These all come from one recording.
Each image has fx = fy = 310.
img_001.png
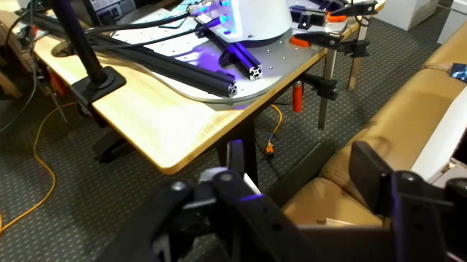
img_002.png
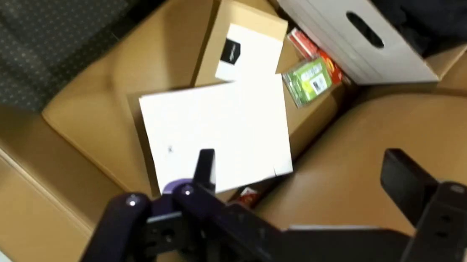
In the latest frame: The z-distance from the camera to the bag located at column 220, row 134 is 685 mm.
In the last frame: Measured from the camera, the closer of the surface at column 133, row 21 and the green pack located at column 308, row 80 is the green pack located at column 308, row 80.
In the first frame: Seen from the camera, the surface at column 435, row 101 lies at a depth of 875 mm.
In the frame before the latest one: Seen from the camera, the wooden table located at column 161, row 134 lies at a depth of 500 mm.
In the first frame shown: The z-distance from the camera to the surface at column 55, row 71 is 654 mm.
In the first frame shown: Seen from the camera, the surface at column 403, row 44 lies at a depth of 1843 mm.
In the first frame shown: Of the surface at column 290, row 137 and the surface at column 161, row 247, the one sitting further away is the surface at column 290, row 137.
